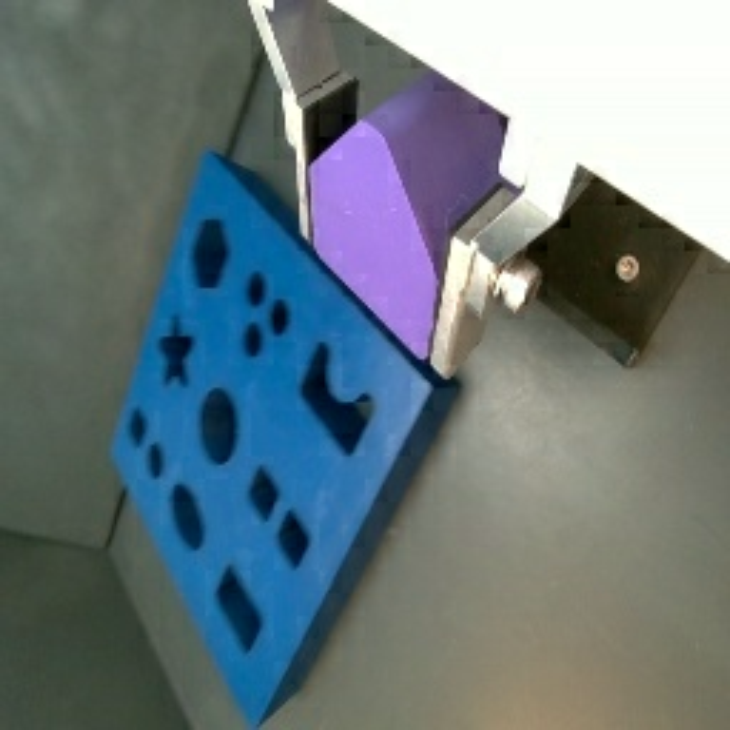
<question>how far is it point [269, 503] to point [181, 189]
[m] Return JSON.</question>
<answer>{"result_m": 0.223}</answer>
<question>For this image, is point [409, 603] less than 0.2 metres away from the camera? Return JSON.</question>
<answer>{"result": false}</answer>
<question>Measure point [283, 451] to point [443, 486], straight line. [m] Return JSON.</question>
<answer>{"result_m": 0.105}</answer>
<question>How far does the camera sit from point [269, 503]? [m] Return JSON.</question>
<answer>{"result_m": 0.320}</answer>
<question>From where this photo was taken, how far away is point [443, 486]? [m] Return JSON.</question>
<answer>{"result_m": 0.287}</answer>
